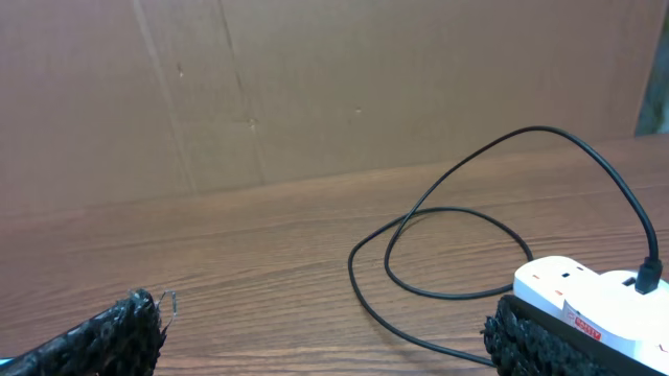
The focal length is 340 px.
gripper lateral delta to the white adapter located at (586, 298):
18.6 cm right.
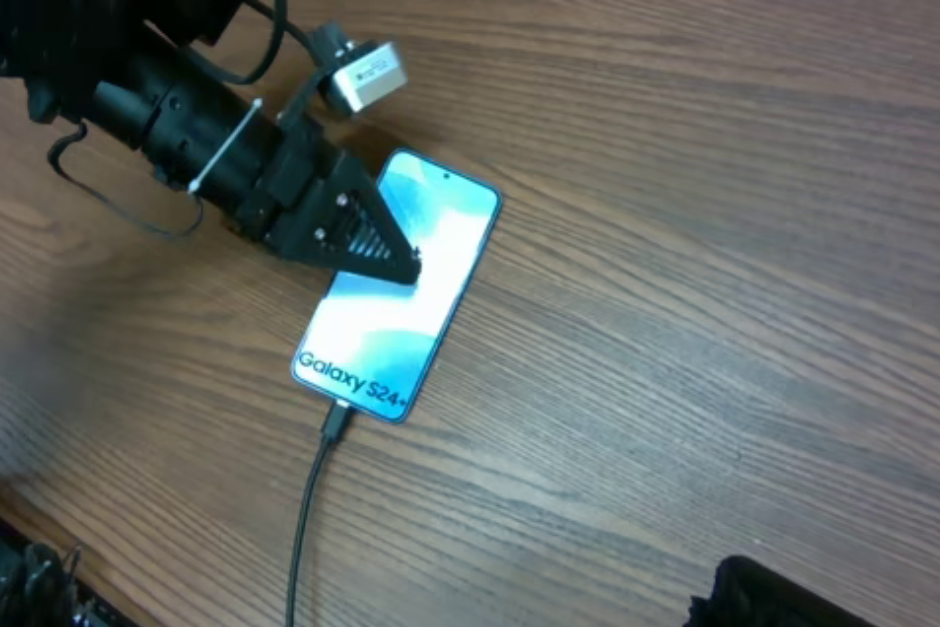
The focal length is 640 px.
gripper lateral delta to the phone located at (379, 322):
1.7 cm left.
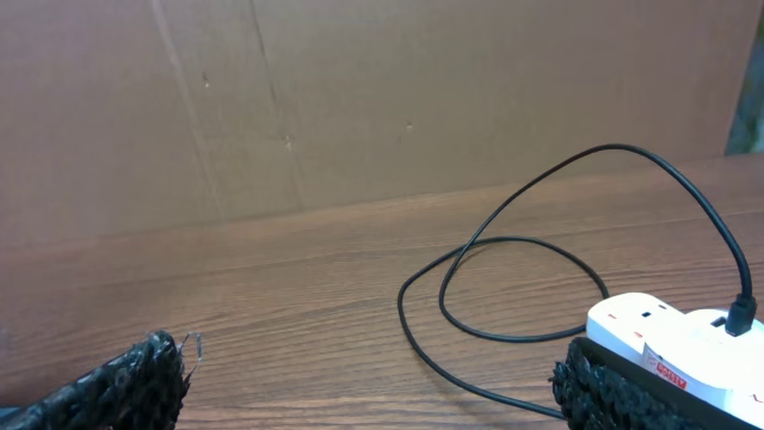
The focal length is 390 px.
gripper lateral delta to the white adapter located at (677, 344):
18.8 cm right.
